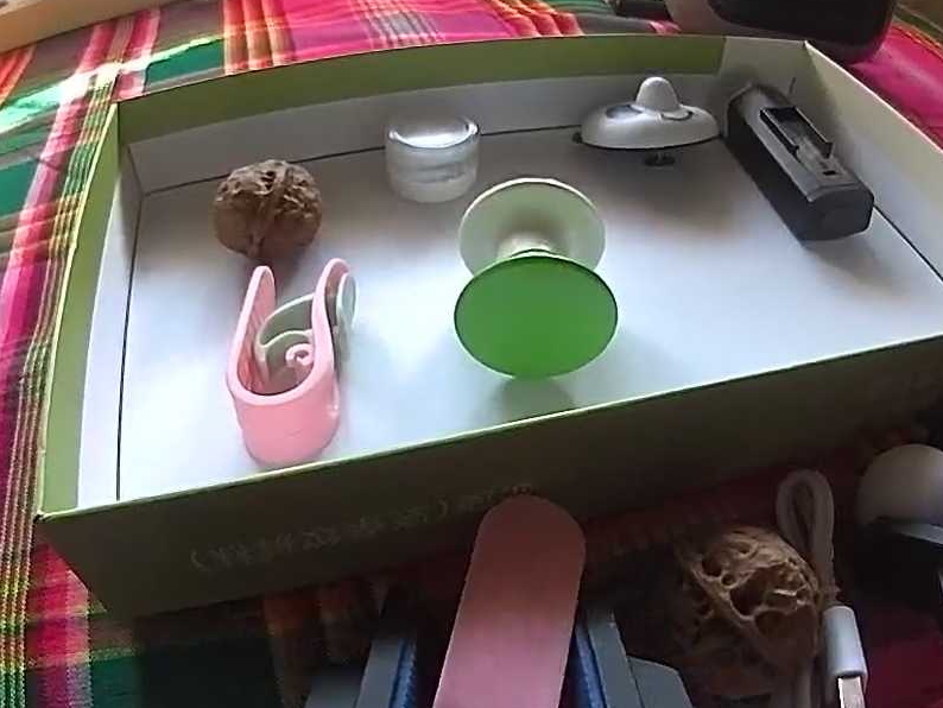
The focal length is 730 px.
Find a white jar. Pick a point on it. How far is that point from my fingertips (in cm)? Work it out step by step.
Where the fingertips would meet: pixel (492, 610), depth ≈ 13.1 cm
White jar: pixel (432, 152), depth ≈ 19.0 cm
Forward = object depth - fingertip depth = 19.0 - 13.1 = 5.9 cm
Right of the fingertips ≈ -1.6 cm
Down from the fingertips ≈ -10.8 cm
Total distance = √(forward² + right² + down²) = √(5.9² + (-1.6)² + (-10.8)²) = 12.4 cm
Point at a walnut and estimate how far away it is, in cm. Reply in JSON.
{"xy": [267, 206], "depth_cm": 16.5}
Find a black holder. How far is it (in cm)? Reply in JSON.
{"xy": [802, 164], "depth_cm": 19.9}
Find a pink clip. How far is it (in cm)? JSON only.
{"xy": [290, 372], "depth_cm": 14.2}
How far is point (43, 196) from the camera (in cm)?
20.7
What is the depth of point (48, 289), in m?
0.180
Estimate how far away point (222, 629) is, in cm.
12.4
